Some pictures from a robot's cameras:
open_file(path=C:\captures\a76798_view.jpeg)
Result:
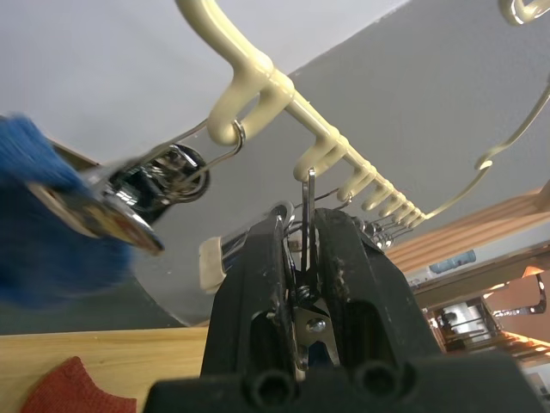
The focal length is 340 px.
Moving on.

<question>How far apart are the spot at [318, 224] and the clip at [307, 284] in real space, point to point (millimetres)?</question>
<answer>17 millimeters</answer>
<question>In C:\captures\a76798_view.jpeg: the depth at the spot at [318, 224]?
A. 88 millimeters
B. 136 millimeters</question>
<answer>A.</answer>
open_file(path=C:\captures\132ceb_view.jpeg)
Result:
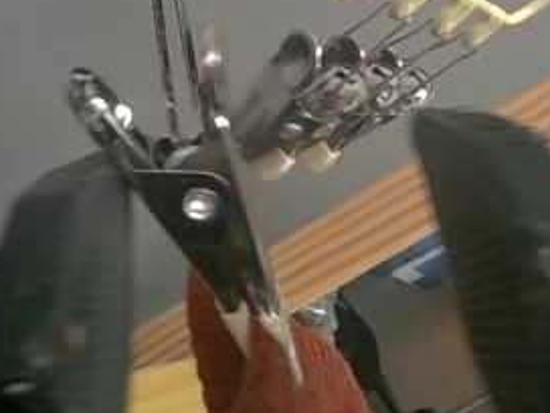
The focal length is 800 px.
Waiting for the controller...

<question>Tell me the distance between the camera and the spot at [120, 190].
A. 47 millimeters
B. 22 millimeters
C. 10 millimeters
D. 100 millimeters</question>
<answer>D.</answer>
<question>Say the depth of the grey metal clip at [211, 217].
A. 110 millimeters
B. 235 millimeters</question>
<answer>A.</answer>
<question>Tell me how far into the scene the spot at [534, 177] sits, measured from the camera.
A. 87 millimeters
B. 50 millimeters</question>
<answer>A.</answer>
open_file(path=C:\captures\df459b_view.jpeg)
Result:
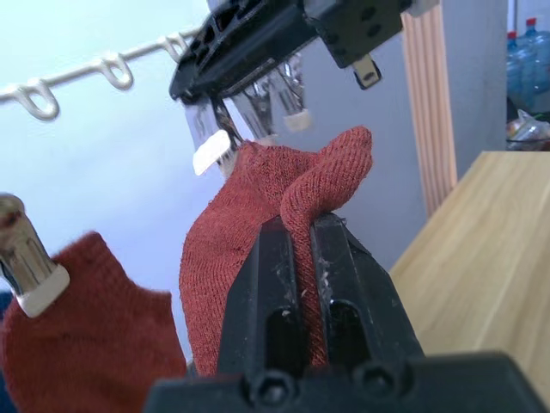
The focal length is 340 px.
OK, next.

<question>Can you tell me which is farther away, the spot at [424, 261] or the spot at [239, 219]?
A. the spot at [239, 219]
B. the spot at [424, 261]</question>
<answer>B.</answer>
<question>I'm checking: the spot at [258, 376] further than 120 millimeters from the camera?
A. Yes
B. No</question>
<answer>B.</answer>
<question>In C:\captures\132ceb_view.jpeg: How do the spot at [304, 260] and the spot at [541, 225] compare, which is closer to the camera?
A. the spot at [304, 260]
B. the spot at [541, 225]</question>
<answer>B.</answer>
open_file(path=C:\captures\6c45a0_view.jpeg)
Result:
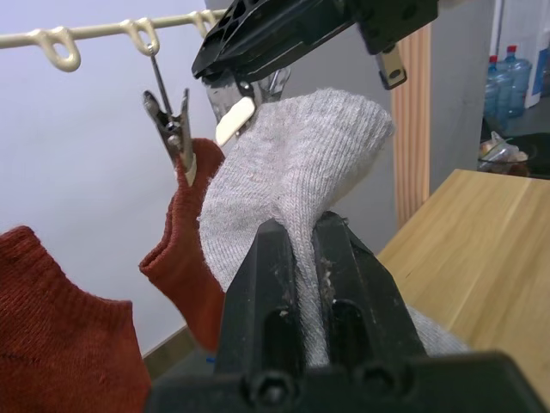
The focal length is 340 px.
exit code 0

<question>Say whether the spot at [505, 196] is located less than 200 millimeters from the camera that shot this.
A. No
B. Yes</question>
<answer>A.</answer>
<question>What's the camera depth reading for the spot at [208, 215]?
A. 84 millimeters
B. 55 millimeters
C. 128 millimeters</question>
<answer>C.</answer>
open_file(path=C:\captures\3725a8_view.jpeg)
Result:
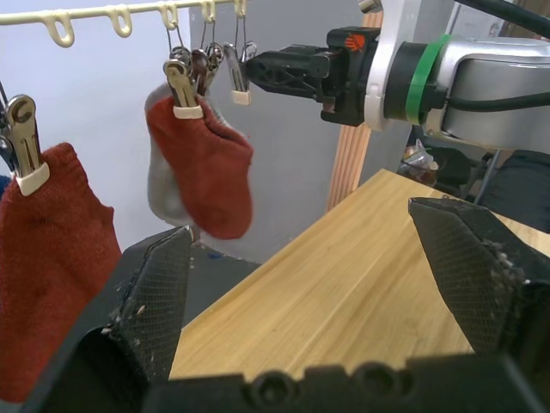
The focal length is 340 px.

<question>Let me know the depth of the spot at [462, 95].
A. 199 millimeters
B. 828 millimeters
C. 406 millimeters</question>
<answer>A.</answer>
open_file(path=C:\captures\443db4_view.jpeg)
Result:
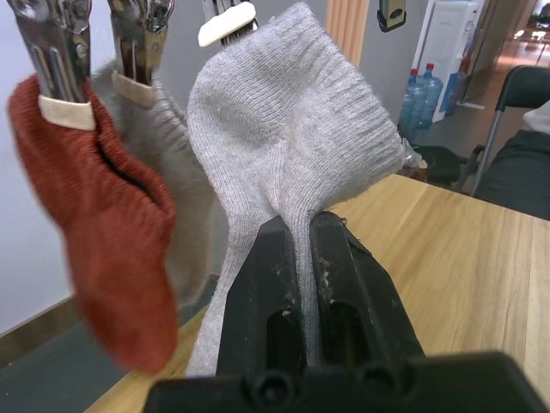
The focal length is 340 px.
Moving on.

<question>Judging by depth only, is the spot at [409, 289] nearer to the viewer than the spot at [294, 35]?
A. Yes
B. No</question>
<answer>B.</answer>
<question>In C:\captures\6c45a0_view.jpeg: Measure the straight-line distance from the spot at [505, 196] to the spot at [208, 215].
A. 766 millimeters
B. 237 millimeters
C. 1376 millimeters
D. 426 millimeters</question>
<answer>D.</answer>
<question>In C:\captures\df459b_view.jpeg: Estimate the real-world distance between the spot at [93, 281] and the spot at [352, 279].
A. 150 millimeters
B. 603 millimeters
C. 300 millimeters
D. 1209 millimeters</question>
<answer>A.</answer>
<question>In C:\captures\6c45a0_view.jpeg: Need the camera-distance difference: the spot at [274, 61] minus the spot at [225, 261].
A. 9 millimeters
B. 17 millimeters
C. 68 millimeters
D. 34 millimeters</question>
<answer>D.</answer>
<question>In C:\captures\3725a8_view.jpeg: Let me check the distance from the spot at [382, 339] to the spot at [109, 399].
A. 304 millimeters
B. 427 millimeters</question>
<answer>A.</answer>
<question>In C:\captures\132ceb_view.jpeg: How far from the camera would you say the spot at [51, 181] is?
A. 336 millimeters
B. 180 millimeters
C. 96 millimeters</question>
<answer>C.</answer>
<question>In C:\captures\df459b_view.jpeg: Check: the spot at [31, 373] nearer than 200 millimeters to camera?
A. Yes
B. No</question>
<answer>A.</answer>
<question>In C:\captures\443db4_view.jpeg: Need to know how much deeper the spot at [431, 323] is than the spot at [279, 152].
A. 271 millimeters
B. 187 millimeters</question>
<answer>B.</answer>
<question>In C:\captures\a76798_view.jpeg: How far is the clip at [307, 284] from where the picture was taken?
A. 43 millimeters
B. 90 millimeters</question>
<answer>B.</answer>
